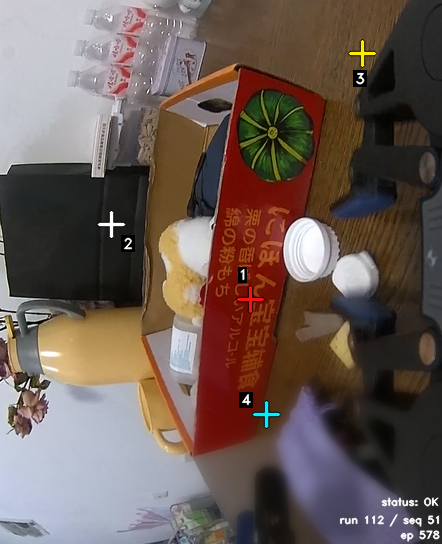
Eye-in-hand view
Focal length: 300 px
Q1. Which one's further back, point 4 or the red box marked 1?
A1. Point 4 is deeper.

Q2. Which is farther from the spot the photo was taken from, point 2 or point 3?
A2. Probably point 2.

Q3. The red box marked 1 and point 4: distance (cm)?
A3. 13.0 cm

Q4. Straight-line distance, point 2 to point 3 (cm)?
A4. It's about 47.6 cm.

